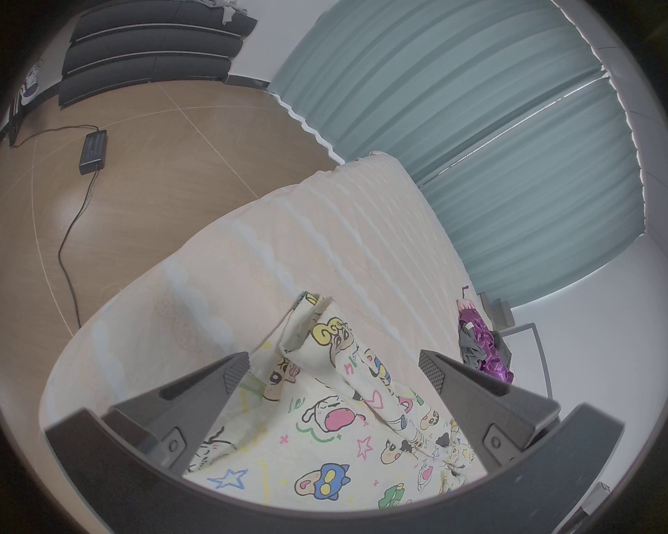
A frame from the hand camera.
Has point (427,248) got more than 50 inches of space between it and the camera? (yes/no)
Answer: No.
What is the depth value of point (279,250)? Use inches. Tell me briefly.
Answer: 7.1 inches.
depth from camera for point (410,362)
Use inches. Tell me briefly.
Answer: Its depth is about 9.8 inches.
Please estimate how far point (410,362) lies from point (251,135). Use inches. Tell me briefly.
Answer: 48.9 inches or so.
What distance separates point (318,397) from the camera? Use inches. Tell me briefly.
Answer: About 5.1 inches.
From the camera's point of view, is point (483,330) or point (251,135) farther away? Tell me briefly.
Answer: Point (251,135).
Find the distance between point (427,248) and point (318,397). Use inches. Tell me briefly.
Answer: Approximately 22.1 inches.
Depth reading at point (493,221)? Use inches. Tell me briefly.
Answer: 45.9 inches from the camera.
